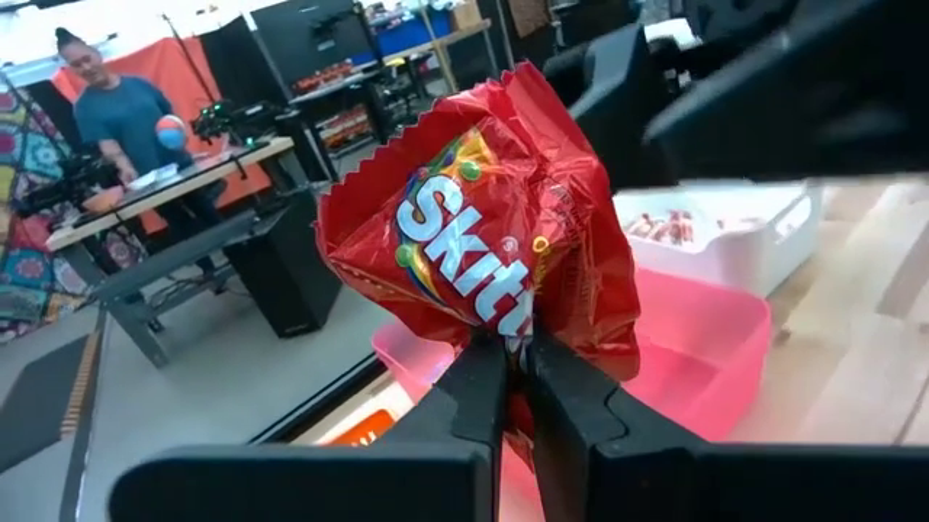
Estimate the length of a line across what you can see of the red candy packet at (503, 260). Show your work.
Actual size ~ 5.5 cm
Edges: (407, 326), (610, 188)
Size in pixels = sqrt((610 - 407)**2 + (326 - 188)**2) = 245 px
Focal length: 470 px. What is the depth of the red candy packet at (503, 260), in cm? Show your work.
Distance from the camera = focal length * actual size / size in pixels = 470 * 5.5 / 245 = 10.6 cm
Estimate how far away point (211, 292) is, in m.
3.461
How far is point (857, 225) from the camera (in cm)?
43.3
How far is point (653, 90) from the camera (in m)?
0.165
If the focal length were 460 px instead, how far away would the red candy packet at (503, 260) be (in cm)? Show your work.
Distance from the camera = focal length * actual size / size in pixels = 460 * 5.5 / 245 = 10.3 cm
